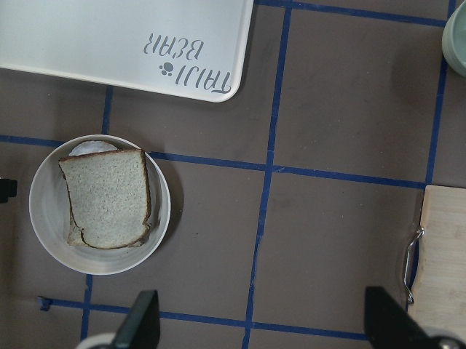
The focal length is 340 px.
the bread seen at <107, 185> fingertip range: 356mm.
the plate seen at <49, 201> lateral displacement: Left 284mm.
